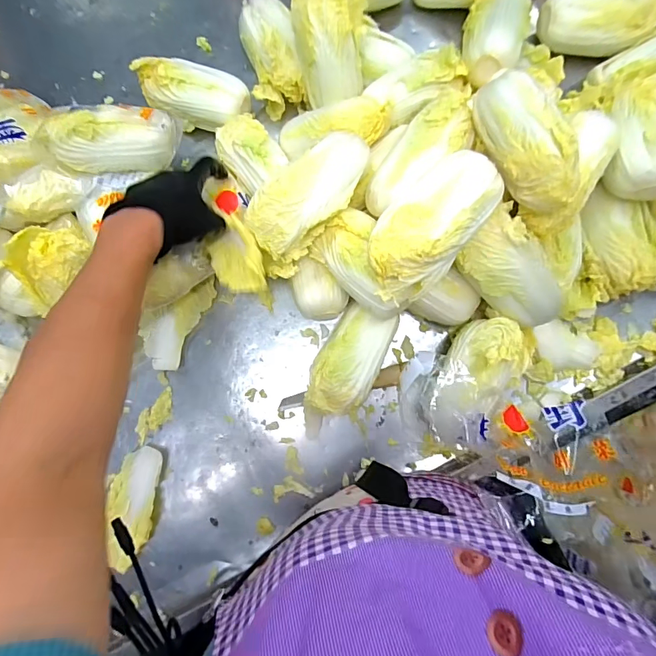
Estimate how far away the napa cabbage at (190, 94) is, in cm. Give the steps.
Edge pixels: (129, 68), (251, 106)
Real size: about 17.6 cm
Size in pixels = sqrt((251 - 129)^2 + (106 - 68)^2) = 128 px
Focal length: about 410 px
Distance = focal length * real size / size in pixels = 410 * 17.6 / 128 = 56.4 cm
